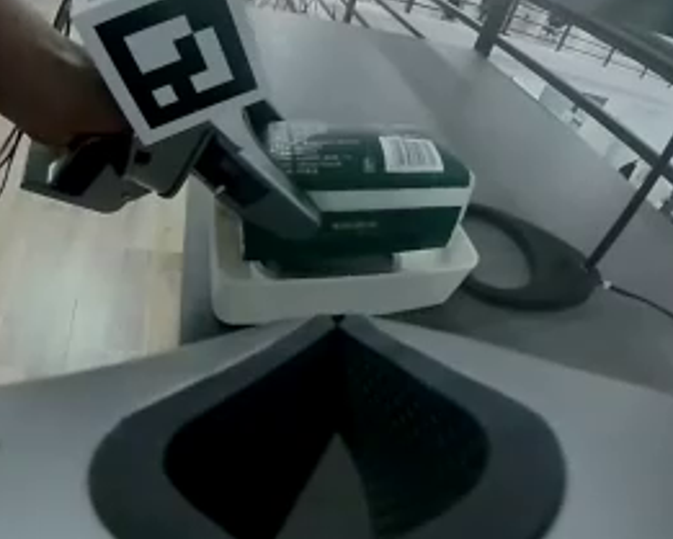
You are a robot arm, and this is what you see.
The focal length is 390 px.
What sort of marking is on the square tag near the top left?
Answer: It has a blocky black and white pattern, like a fiducial marker.
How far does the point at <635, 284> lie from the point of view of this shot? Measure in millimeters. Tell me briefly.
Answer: Estimated at 467 mm.
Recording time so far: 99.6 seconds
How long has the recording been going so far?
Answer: 99.6 seconds
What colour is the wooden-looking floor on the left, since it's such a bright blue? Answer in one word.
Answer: Beige
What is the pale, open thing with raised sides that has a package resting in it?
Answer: It is a shallow white tray or container.
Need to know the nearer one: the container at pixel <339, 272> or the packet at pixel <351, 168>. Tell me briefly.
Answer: The packet, by the look of it.
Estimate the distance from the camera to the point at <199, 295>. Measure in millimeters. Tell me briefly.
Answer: Roughly 316 mm.
